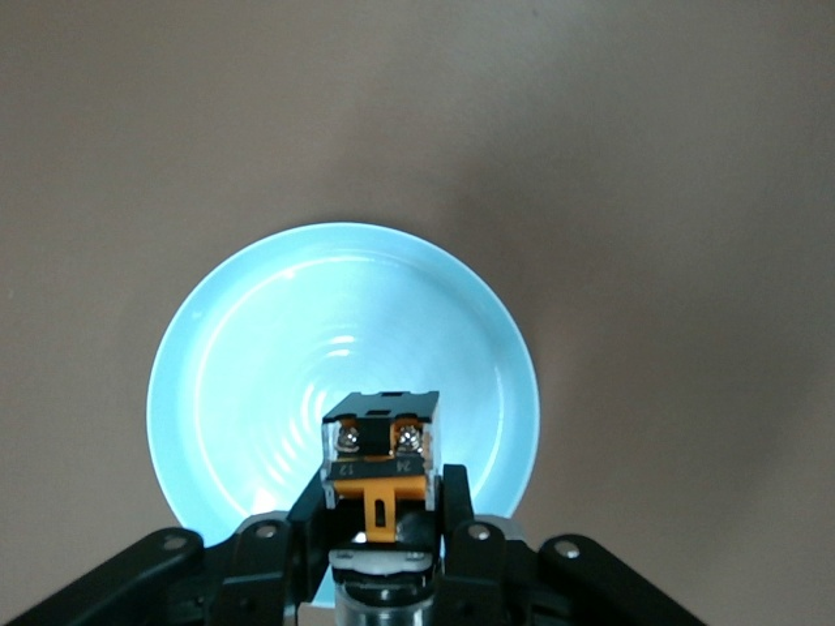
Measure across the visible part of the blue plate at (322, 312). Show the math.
Real size ≈ 18.0 cm
Edge pixels: (149, 395), (530, 358)
Size in the image = √((530 − 149)² + (395 − 358)²) = 383 px
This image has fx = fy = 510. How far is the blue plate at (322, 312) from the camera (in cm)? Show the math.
Depth = focal length × real size / size in the image = 510 × 18.0 / 383 = 24.0 cm
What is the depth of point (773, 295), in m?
0.263
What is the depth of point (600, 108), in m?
0.253
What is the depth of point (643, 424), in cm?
26.5
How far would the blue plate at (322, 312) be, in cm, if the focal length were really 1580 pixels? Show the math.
Depth = focal length × real size / size in the image = 1580 × 18.0 / 383 = 74.3 cm
